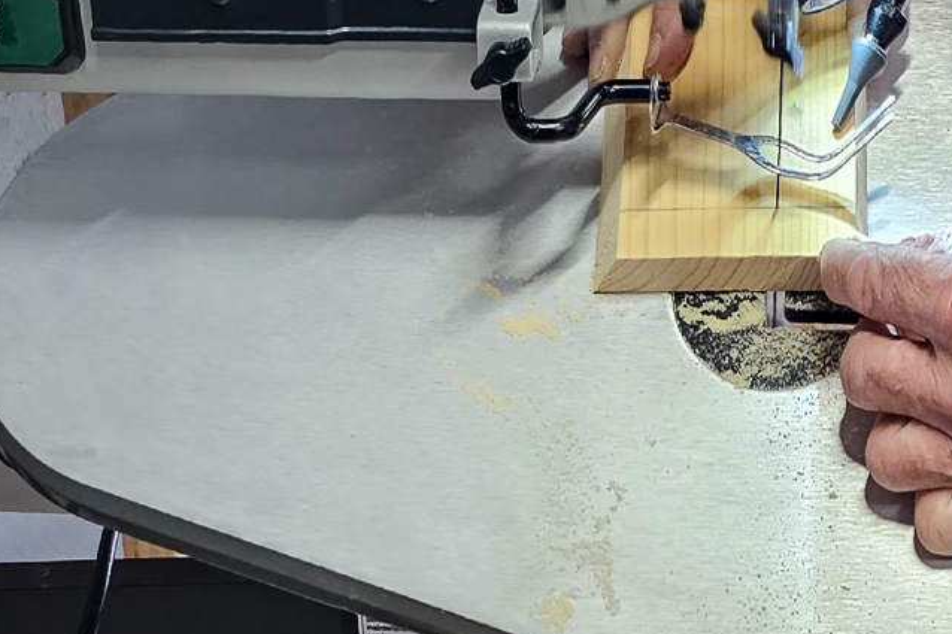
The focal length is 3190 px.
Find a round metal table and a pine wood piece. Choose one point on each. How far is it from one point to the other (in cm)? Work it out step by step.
Round metal table: at (530, 396), depth ≈ 117.7 cm
Pine wood piece: at (715, 184), depth ≈ 122.3 cm
Gap across the image ≈ 11.1 cm
Depth gap = 122.3 - 117.7 = 4.6 cm
Distance = √(gap across the image² + depth gap²) = √(11.1² + 4.6²) = 12.0 cm
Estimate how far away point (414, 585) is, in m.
1.130
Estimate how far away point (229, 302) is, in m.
1.222
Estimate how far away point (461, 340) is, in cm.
119.7
